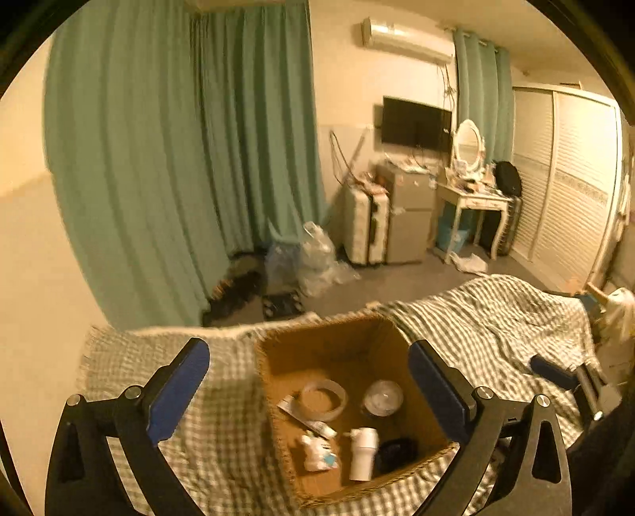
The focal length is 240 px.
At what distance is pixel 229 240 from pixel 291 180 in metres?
0.778

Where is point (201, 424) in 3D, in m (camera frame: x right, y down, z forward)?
(-0.204, 0.292, 0.367)

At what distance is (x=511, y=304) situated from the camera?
0.562 m

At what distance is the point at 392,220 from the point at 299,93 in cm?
128.3

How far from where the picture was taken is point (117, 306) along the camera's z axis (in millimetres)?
702

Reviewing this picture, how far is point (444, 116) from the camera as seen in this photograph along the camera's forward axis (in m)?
1.646

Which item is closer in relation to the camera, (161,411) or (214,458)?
(161,411)

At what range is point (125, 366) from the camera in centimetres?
42.9

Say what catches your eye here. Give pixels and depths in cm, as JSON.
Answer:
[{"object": "round lidded jar", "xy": [383, 397], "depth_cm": 35.6}, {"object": "open cardboard box", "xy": [337, 349], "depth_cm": 45.3}, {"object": "white bottle", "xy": [363, 453], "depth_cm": 31.1}, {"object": "checked bedspread", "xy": [476, 318], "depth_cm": 53.9}, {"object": "small tube", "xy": [308, 423], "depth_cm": 37.4}]

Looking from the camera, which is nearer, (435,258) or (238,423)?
(238,423)

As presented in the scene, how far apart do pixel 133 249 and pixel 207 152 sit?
1249mm

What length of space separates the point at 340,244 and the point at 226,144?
4.534 ft

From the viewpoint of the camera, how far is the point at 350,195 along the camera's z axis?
1805mm

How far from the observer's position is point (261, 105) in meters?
1.580

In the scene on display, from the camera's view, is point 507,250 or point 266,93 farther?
point 507,250

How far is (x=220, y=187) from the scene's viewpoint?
190.0 centimetres

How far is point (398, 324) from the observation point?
575mm

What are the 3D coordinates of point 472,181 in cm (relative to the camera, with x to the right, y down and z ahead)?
(153.5, -84.9, 179.9)
